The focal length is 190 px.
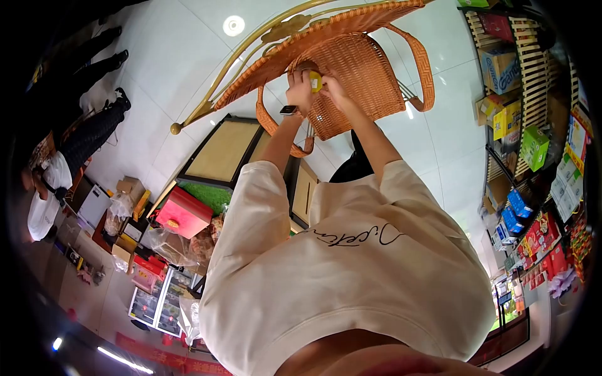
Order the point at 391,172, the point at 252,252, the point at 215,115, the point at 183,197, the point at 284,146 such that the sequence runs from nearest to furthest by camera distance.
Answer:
the point at 252,252, the point at 391,172, the point at 284,146, the point at 183,197, the point at 215,115

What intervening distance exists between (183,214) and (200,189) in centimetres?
18.3

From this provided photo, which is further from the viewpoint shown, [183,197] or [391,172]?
[183,197]

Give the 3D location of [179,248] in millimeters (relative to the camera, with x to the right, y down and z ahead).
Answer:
(-879, 414, 1085)

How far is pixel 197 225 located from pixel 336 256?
1.082 meters

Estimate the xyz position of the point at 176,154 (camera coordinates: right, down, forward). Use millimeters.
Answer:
(-1228, -324, 1512)

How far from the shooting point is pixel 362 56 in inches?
22.04

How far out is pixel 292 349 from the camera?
0.468ft

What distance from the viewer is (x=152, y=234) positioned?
4.120 feet

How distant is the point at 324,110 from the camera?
2.444 ft

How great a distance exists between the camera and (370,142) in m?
0.370

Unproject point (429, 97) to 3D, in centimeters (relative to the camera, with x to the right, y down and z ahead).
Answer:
(38.2, -28.2, 44.9)

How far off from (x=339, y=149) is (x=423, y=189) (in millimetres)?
1173

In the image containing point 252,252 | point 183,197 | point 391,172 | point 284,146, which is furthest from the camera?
point 183,197

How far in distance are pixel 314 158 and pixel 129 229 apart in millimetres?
2649

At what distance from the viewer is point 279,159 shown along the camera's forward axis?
42.6 centimetres

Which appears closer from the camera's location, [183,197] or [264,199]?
[264,199]

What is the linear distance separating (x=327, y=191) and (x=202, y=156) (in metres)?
0.671

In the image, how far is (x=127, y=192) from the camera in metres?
1.693

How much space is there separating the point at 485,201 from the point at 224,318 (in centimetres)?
253.1

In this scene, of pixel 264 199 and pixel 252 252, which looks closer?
pixel 252 252

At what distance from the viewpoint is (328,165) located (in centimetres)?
148.5

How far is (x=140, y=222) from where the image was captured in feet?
6.489
